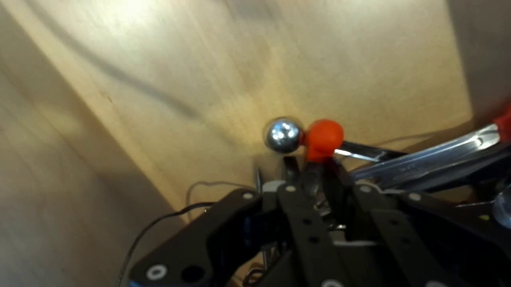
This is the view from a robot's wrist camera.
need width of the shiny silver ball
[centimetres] roughly 2.1 cm
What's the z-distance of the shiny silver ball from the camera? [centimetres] roughly 16.2 cm
